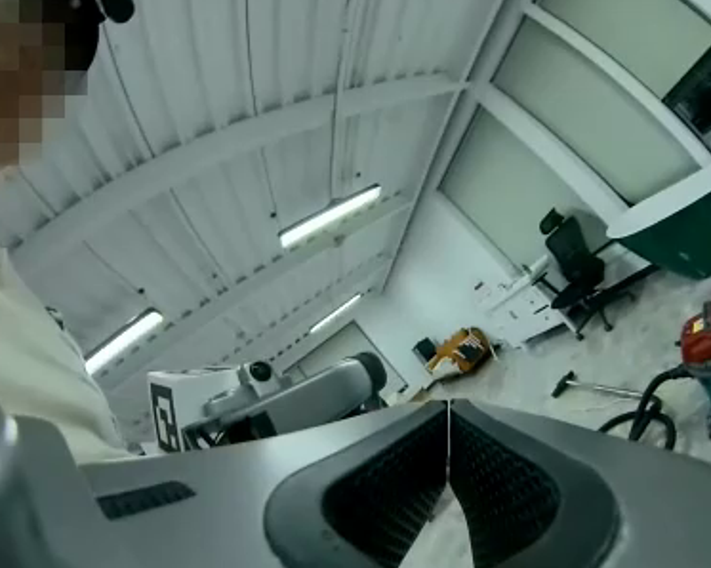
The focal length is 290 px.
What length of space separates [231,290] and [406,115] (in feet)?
9.079

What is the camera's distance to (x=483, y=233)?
12.290 ft

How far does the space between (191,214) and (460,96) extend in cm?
292.4

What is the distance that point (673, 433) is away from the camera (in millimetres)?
626

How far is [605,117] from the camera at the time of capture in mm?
1612

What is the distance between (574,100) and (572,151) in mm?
502

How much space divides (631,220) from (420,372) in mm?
5067

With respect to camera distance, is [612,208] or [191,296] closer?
[612,208]

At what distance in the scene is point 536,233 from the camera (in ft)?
9.669

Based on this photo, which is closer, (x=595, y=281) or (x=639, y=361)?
(x=639, y=361)

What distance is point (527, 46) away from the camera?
184.4 centimetres

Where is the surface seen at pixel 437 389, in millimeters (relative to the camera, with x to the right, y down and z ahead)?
(1578, 2186, 5577)

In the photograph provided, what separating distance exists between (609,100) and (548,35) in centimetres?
81.5

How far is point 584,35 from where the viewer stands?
4.567 feet

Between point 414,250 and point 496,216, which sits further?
point 414,250

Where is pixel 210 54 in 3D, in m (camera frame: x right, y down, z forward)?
(-0.900, -1.237, 1.370)

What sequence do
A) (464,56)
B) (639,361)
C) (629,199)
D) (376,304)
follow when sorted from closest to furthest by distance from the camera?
(639,361), (629,199), (464,56), (376,304)

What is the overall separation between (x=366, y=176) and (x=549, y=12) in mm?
2548

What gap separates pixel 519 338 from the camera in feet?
10.911

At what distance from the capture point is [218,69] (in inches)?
58.16

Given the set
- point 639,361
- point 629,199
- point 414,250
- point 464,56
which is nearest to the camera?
point 639,361

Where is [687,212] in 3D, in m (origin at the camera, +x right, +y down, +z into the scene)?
(1.880, -0.406, 0.933)

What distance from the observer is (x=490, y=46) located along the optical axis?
207.9 centimetres
